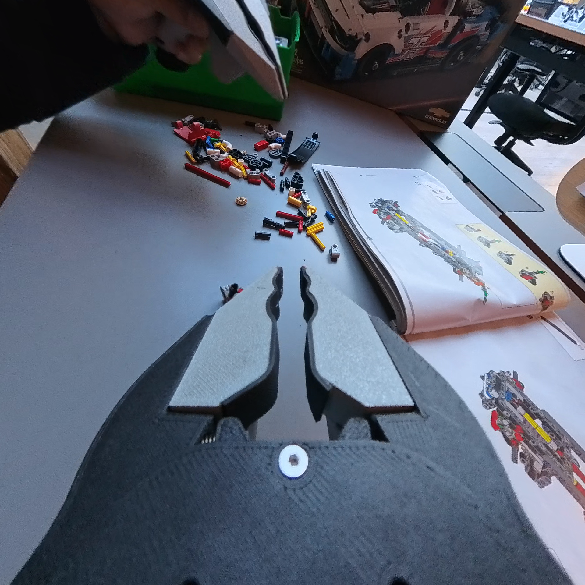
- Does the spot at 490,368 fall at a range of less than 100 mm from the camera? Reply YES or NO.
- NO
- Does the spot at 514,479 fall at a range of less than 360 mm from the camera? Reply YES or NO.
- YES
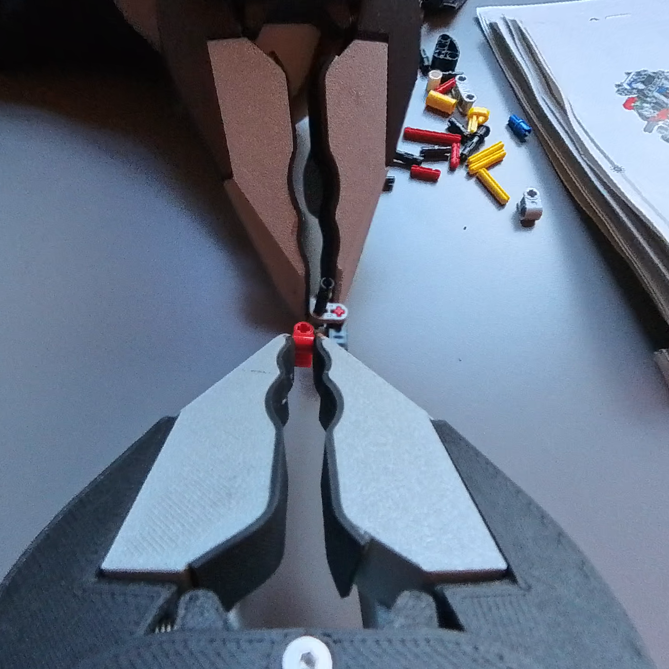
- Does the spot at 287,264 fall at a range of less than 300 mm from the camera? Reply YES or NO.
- YES
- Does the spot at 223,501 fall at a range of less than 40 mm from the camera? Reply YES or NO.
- NO
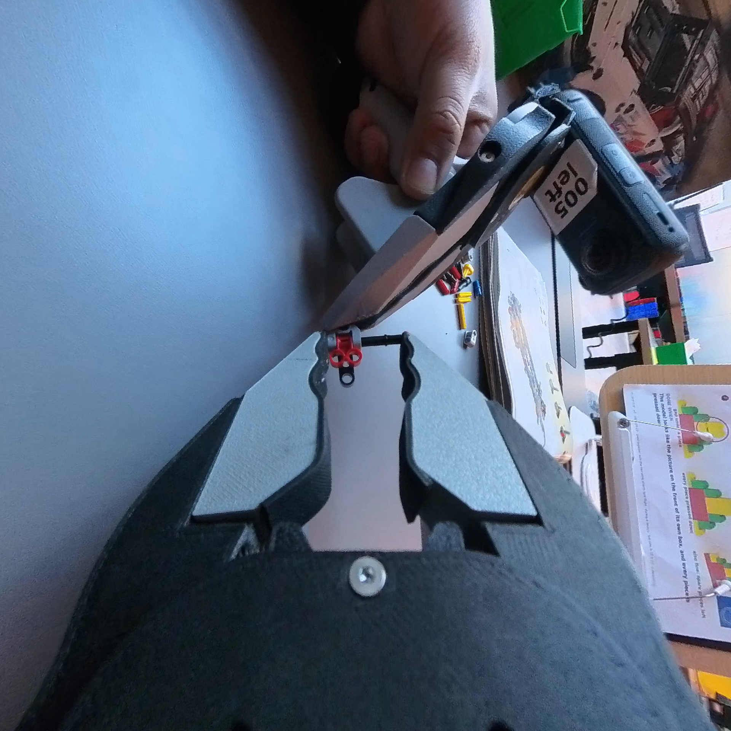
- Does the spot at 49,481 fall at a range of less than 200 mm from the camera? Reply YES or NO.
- YES
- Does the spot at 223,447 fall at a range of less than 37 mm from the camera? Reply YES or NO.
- NO
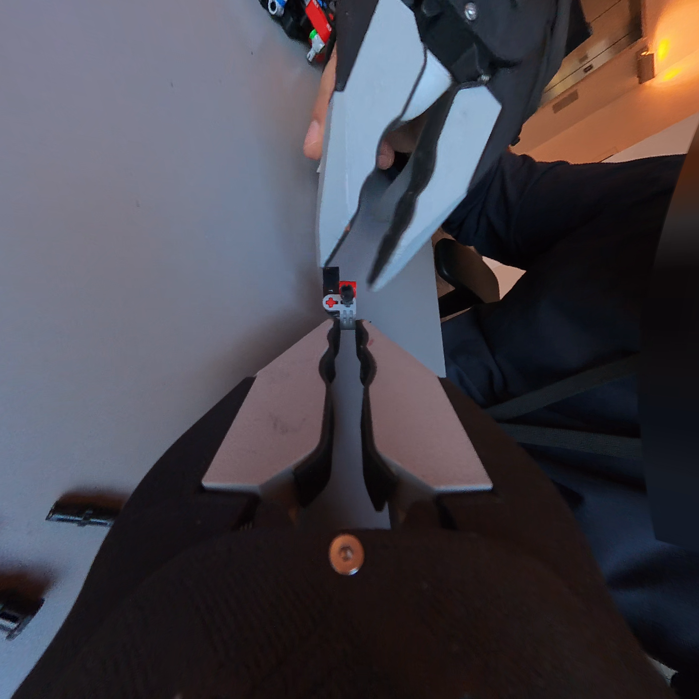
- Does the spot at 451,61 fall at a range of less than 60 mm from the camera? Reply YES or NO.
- NO
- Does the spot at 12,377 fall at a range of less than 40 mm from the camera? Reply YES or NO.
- NO
